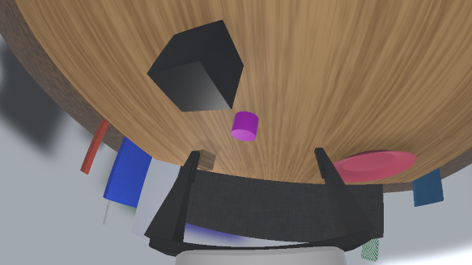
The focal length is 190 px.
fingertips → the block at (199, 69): 2.6 inches
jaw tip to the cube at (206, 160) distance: 9.8 inches
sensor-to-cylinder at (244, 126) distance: 8.0 inches
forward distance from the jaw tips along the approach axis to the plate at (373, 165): 3.5 inches
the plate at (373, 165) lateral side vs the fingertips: right
